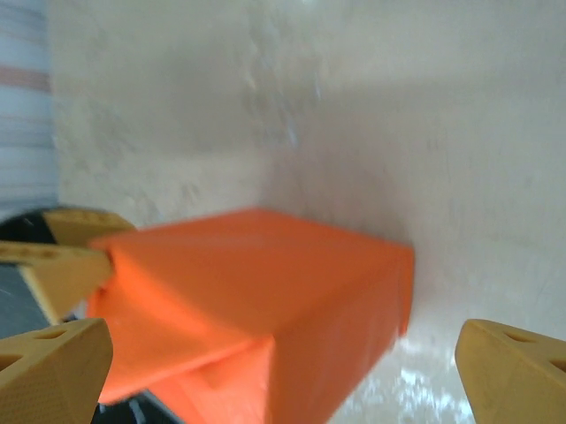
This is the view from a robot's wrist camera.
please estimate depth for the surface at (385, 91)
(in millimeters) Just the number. 243
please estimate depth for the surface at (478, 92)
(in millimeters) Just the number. 208
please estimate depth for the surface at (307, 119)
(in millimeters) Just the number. 286
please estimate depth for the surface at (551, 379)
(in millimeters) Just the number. 63
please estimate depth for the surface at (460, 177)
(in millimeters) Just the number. 219
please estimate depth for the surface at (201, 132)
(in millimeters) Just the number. 371
